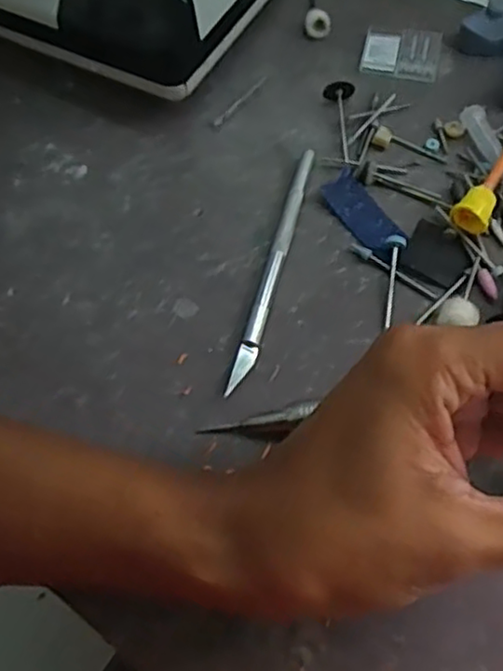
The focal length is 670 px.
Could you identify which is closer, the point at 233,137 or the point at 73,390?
the point at 73,390

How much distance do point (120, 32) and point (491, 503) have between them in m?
0.277

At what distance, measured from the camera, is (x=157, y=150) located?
358 millimetres

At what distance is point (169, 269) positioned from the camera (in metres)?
0.329

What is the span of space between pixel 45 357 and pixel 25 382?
0.014m

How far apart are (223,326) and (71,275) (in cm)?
8.0

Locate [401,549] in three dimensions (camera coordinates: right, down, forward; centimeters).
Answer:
(4.2, 5.8, 19.1)

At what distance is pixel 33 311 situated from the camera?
32.1 centimetres

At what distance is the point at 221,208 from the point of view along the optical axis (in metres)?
0.342

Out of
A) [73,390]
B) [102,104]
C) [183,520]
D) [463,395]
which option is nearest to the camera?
[463,395]

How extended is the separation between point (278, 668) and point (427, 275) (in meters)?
0.177

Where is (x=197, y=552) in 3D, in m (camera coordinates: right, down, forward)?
(-0.016, 0.064, 0.209)

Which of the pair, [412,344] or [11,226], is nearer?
[412,344]

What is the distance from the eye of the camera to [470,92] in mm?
366

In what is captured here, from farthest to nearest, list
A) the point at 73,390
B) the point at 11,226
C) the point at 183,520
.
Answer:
the point at 11,226, the point at 73,390, the point at 183,520

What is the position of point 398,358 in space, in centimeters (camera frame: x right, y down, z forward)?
(4.3, 0.6, 19.6)

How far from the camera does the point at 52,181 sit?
357 millimetres

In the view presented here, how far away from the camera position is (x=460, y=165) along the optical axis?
0.343 metres

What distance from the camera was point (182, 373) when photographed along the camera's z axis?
0.306m

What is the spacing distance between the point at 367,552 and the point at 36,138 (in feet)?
0.945

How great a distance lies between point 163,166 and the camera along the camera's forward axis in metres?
0.353

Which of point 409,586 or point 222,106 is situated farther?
point 222,106

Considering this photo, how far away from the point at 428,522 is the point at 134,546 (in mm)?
90
